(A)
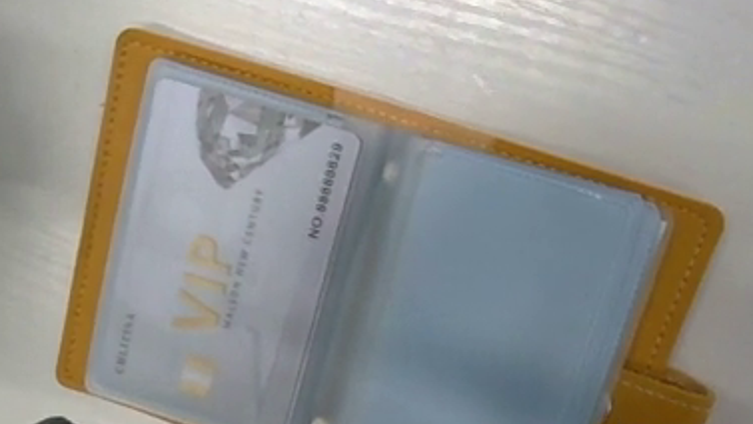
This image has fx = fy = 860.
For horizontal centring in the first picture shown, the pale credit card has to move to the right.
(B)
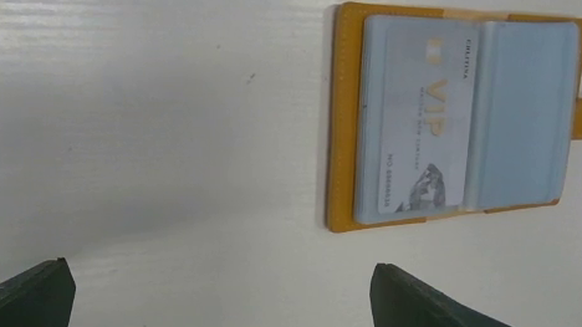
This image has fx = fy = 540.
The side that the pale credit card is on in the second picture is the right.
